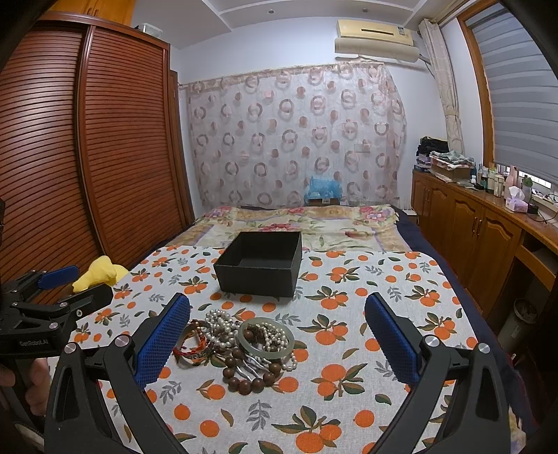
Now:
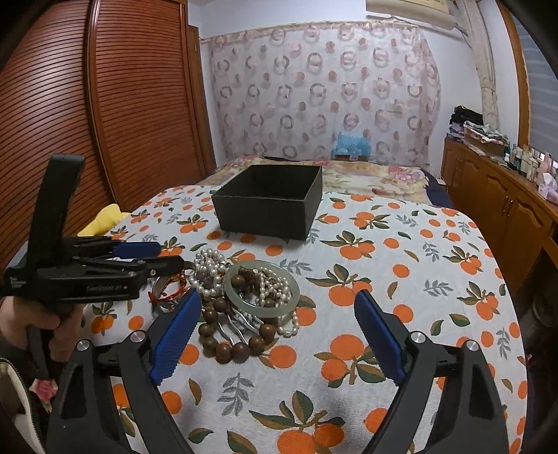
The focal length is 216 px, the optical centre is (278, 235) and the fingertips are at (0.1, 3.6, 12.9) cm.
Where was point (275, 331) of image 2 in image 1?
[280, 367]
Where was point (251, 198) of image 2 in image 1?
[248, 267]
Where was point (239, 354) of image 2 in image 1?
[256, 387]
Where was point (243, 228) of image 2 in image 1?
[240, 290]
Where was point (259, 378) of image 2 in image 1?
[274, 401]
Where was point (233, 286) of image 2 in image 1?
[246, 339]
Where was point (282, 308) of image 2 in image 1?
[283, 351]
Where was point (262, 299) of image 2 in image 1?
[268, 346]
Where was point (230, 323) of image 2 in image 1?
[245, 365]
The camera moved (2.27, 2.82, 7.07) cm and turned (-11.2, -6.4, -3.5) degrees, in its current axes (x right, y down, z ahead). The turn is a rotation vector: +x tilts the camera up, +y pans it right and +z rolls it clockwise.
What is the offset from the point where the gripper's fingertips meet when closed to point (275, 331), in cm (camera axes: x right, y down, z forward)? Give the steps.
Same point in image 1: (280, 367)
Lens distortion: significant, but it mostly cancels in the depth
With the camera's turn undone = (280, 367) rotated by (11.2, 6.4, 3.5) degrees = (297, 316)
Shift in x = 297 - 275 = 22 px
Pixels from centre = 297 - 278 = 19 px
Depth = (focal length * move right - pixels from centre * move ahead) / shift = (216 * 2.27 - 19 * 7.07) / 22 = (490.32 - 134.33) / 22 = 355.99 / 22 = 16.2 cm
Right of the camera: about -0.2 cm
Down from the camera: about 7.7 cm
Offset = (right, down, depth) - fingertips = (-0.2, 7.7, 16.2) - (0.1, 3.6, 12.9) = (-0.3, 4.1, 3.3) cm
Would the fingertips close on that exact spot? no
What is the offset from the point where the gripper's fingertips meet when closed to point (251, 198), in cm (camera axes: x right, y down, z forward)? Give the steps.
Same point in image 1: (248, 267)
Lens distortion: too large to triangulate
Depth by eye: about 25.5 cm
Right of the camera: about -3.1 cm
Down from the camera: about -4.5 cm
Offset = (right, down, depth) - fingertips = (-3.1, -4.5, 25.5) - (0.1, 3.6, 12.9) = (-3.2, -8.1, 12.6) cm
Would the fingertips close on that exact spot? no
